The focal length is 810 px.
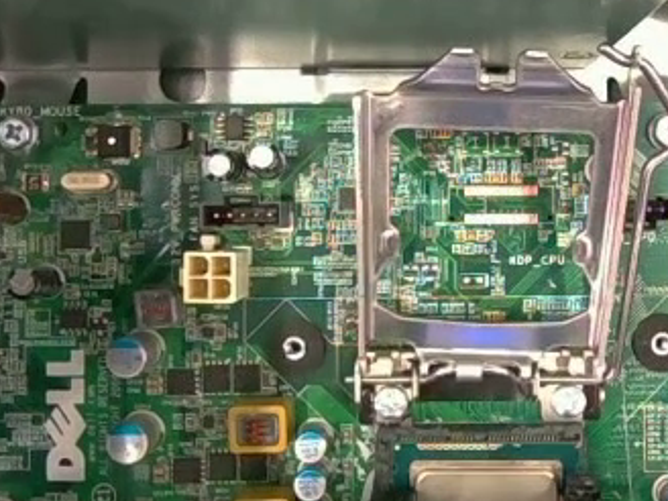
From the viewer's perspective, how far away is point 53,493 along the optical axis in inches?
6.84

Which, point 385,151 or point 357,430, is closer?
point 385,151

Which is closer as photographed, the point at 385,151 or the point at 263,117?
the point at 385,151

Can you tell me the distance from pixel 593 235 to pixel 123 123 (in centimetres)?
9.7

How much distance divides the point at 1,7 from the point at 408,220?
0.082m

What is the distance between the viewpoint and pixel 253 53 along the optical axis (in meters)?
0.158

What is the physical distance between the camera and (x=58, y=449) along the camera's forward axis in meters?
0.173

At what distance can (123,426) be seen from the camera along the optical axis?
0.549 ft

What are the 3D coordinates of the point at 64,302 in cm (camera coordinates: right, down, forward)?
(-5.4, 1.0, 17.2)

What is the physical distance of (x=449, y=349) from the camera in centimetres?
15.8

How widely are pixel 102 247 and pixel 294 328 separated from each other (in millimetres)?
42

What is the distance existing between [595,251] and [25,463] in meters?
0.122

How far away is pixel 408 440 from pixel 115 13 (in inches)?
3.72

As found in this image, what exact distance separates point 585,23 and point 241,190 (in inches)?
2.99

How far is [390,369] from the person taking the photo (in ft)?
0.530

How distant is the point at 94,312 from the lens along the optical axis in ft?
0.563

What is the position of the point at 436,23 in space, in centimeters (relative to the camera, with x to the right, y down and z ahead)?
(1.7, -3.8, 13.2)

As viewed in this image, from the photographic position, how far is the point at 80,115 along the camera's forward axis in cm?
17.1

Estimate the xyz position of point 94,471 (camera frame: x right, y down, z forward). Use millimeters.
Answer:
(-48, 45, 173)

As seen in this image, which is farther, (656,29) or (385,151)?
(656,29)

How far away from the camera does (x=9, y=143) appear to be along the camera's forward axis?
0.172 metres
